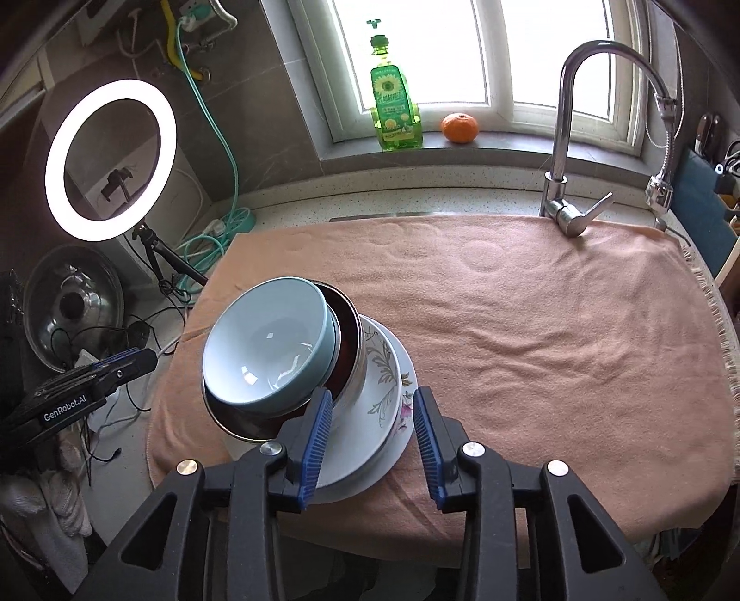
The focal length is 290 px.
Give the depth of pixel (148, 205) relative to the camera. Answer: ~34.7 centimetres
Give the depth of pixel (353, 284) relative to the camera. Answer: ~36.7 centimetres
Give the depth of pixel (432, 341) relative to the camera. Answer: ~29.7 centimetres
